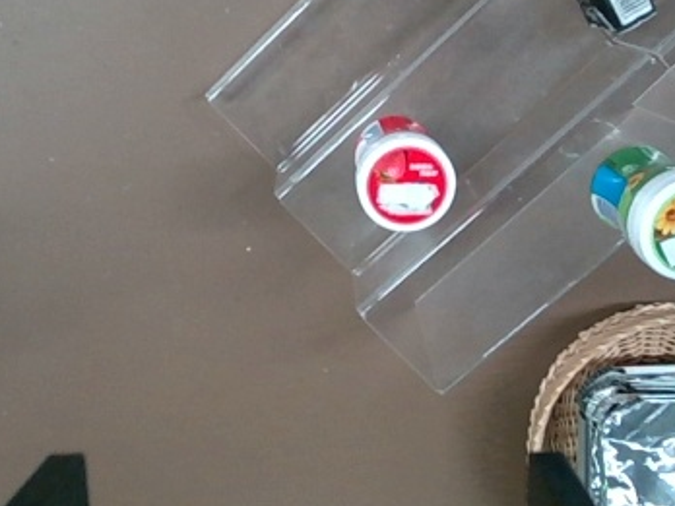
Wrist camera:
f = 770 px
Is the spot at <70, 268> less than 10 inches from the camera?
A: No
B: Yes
A: No
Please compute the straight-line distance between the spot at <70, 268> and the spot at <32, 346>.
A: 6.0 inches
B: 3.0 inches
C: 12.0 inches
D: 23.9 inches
B: 3.0 inches
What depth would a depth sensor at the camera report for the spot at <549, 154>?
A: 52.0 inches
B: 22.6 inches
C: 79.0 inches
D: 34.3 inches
B: 22.6 inches
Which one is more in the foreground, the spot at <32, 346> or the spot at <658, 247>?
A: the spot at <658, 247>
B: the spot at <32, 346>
A: the spot at <658, 247>
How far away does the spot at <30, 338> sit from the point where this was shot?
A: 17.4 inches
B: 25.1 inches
B: 25.1 inches
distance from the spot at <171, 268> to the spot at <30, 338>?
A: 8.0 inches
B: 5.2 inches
B: 5.2 inches
